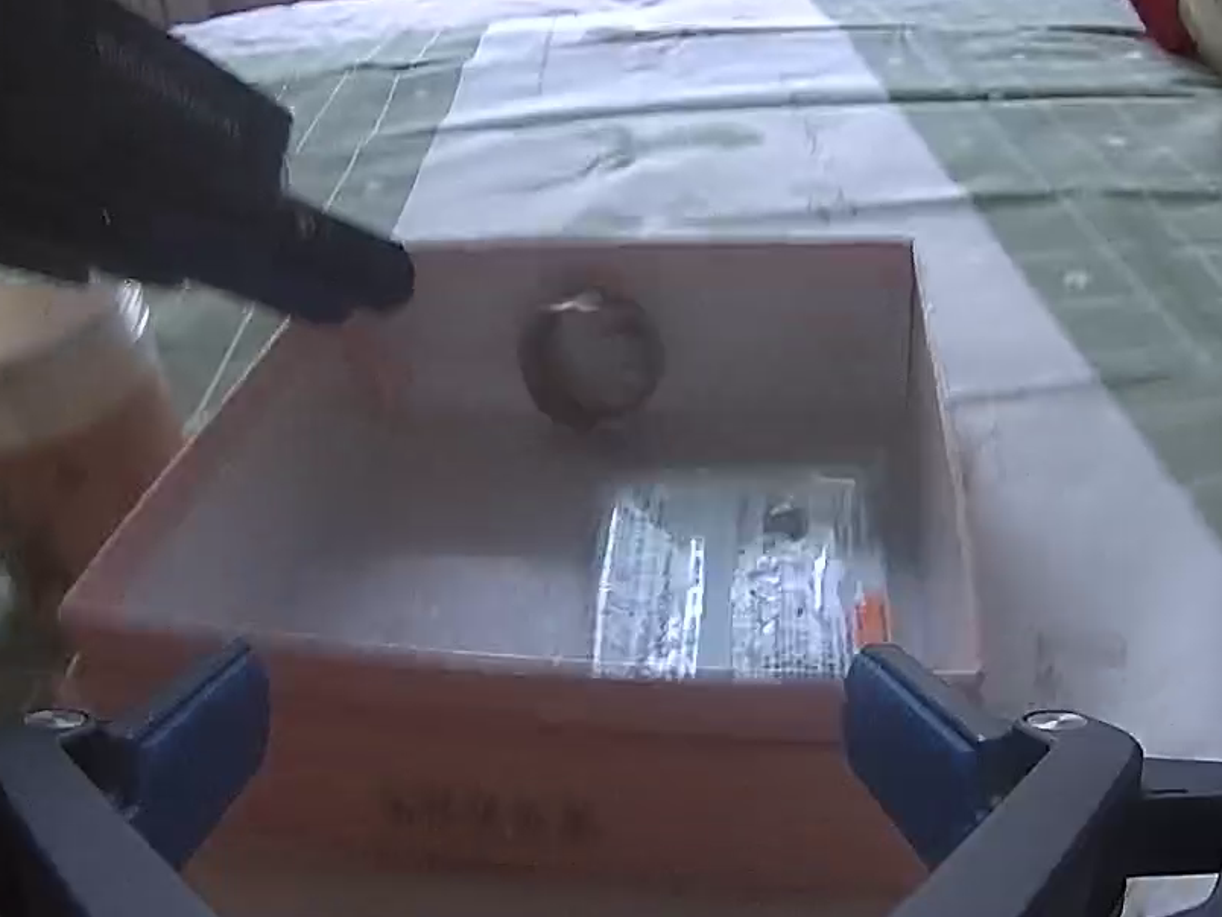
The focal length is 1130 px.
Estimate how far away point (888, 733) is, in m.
0.11
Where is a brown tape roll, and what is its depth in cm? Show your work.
Location: (592, 362)
Opposite edges: (524, 387), (656, 328)
Apparent size = √((656 - 524)² + (387 - 328)²) = 145 px
True size ≈ 4.9 cm
Depth = focal length × true size / apparent size = 1130 × 4.9 / 145 = 38.2 cm
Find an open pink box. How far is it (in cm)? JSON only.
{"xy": [661, 256], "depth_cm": 36.8}
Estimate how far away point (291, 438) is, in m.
0.35
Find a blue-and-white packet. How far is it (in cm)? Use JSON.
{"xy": [734, 581], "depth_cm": 31.7}
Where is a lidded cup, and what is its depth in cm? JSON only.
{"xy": [60, 383], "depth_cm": 29.5}
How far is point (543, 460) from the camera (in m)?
0.38
